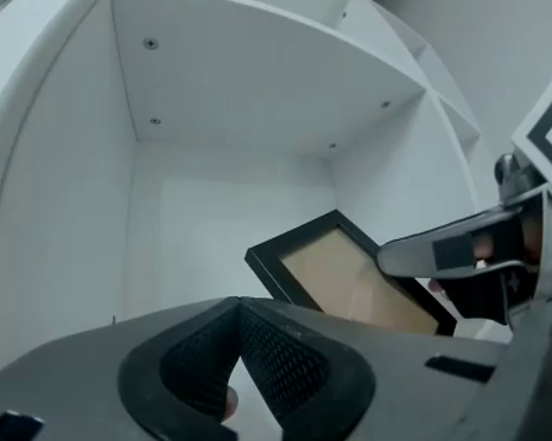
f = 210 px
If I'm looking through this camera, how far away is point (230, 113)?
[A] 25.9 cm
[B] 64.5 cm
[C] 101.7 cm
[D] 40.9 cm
[A]

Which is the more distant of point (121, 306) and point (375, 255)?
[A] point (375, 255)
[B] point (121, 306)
[B]

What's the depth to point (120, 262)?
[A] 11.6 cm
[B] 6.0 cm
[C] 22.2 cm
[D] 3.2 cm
[C]

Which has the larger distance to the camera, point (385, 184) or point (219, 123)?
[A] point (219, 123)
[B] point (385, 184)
[B]

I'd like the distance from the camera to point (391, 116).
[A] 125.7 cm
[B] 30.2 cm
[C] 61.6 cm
[B]

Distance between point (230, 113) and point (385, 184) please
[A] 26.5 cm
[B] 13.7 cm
[A]

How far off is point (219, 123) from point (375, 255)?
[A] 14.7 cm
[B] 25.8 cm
[B]

